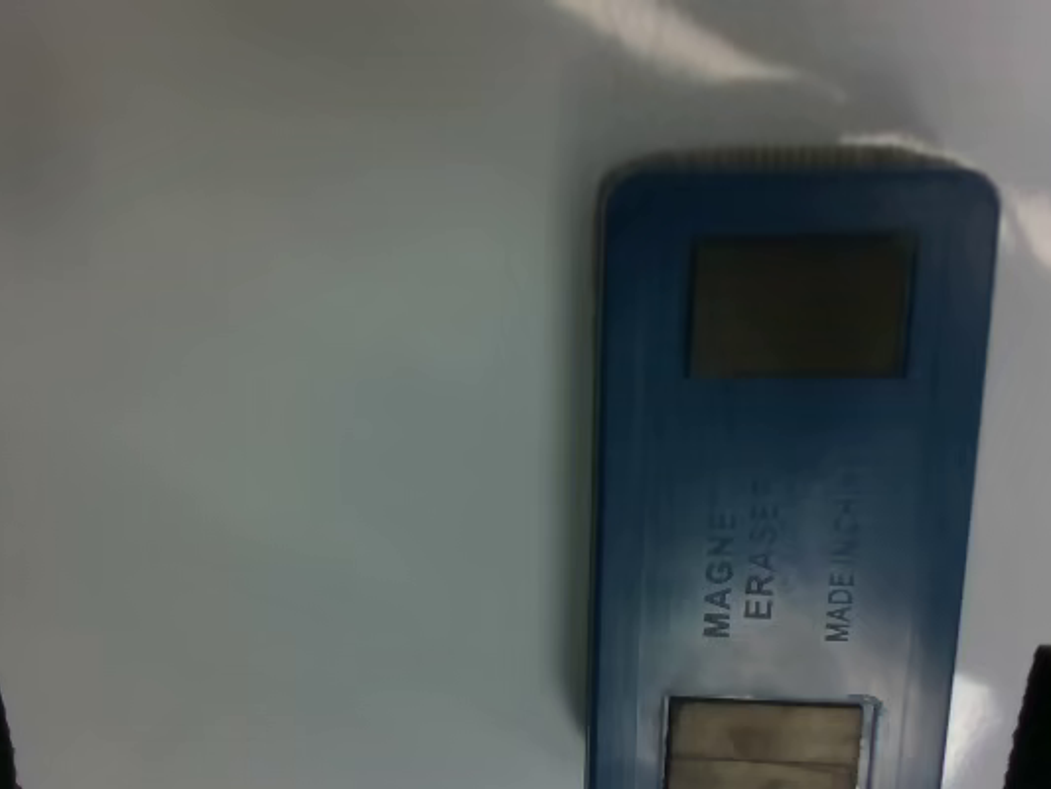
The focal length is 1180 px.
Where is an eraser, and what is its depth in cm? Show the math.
Location: (787, 513)
Endpoints: (592, 495), (968, 513)
Span in the image = √((968 − 592)² + (513 − 495)²) = 376 px
True span ≈ 5.4 cm
Depth = focal length × true span / span in the image = 1180 × 5.4 / 376 = 16.9 cm
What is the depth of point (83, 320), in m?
0.194
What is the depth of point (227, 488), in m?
0.201
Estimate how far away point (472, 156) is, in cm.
19.1
